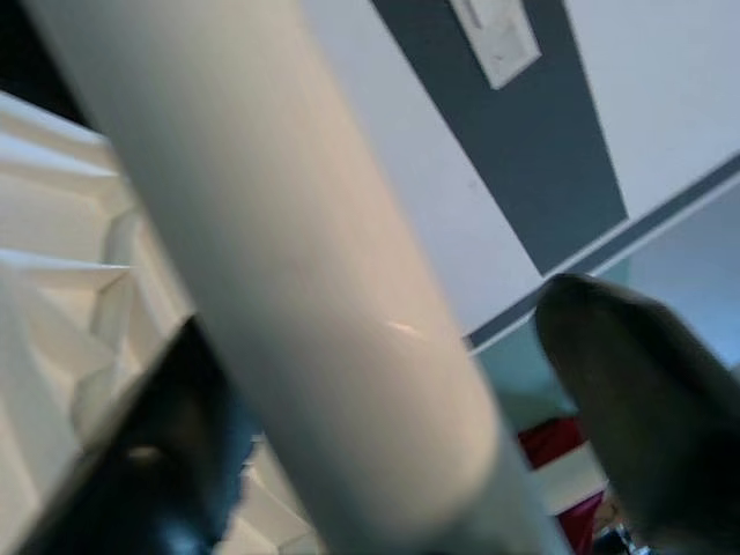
Operator: Find the depth of the spot at (642, 334). Measure in meters. A rough figure will do. Tell me briefly.
Robot: Close to 0.07m.
Operator: Could you figure out which of the spot at (258, 303) and the spot at (504, 56) is farther away? Tell me briefly.
Robot: The spot at (504, 56) is further away.
Operator: Checking: how far is the spot at (490, 409) from my camera right now? Measure in meters. A rough figure will do. Tell me briefly.
Robot: Maybe 0.07m.
Operator: How much distance lies between the spot at (642, 334) and the spot at (490, 409), point to point? Measure in meters. A rough figure will do. Tell me briefly.
Robot: Around 0.03m.
Operator: Estimate how far the spot at (504, 56) lies from the spot at (258, 303) in the physical scene. Measure in meters. A rough figure will do. Tell me briefly.
Robot: Straight line: 0.69m.
Operator: Checking: how far is the spot at (320, 171) from my camera right now? Measure in meters. A rough figure will do. Tell me briefly.
Robot: Roughly 0.06m from the viewpoint.
Operator: Camera-to-spot at (347, 216) range? Measure in meters. A rough figure will do. Tell me briefly.
Robot: About 0.06m from the camera.
Operator: How far is the spot at (347, 216) located from the spot at (501, 452)? Measure in meters. A rough figure will do. Tell me briefly.
Robot: 0.04m or so.
